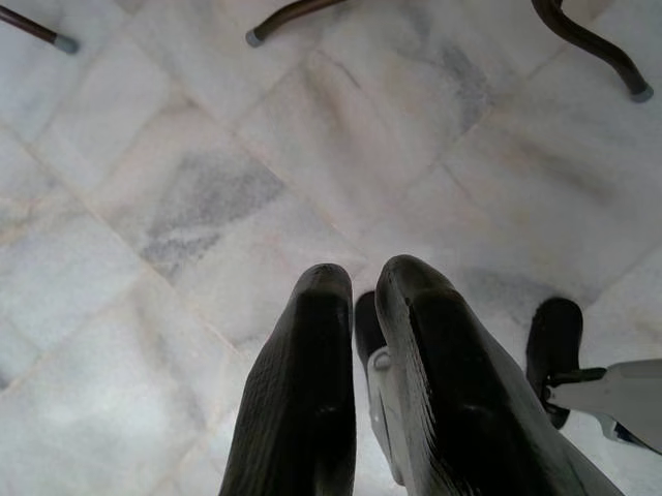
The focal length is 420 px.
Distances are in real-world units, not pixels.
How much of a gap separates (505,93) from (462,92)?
0.067 meters

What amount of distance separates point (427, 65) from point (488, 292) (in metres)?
0.382

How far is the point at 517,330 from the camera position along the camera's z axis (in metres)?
0.646

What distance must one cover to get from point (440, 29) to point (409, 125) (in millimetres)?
172

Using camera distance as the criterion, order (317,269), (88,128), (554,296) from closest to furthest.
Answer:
(317,269), (554,296), (88,128)

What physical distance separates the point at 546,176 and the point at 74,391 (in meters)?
0.836

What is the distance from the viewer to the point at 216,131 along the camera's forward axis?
0.705m

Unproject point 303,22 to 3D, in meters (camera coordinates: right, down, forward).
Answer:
(-0.053, -0.382, 0.711)

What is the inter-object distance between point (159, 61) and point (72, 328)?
18.71 inches

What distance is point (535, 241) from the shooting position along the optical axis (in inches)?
25.77

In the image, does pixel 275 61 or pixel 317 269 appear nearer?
pixel 317 269

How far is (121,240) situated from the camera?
0.702 meters

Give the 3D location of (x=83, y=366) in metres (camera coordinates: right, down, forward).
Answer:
(-0.413, 0.196, 0.689)

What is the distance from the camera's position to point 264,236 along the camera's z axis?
684 millimetres

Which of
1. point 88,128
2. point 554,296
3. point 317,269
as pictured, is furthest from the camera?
point 88,128

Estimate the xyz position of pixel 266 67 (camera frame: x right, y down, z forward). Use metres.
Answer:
(-0.115, -0.303, 0.708)

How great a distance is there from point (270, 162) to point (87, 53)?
15.37 inches

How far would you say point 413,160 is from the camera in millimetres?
678

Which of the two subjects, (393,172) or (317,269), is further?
(393,172)

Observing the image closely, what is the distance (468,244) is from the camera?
2.170 feet

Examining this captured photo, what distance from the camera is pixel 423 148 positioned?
679 millimetres

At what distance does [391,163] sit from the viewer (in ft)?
2.232

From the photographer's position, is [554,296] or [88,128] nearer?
[554,296]
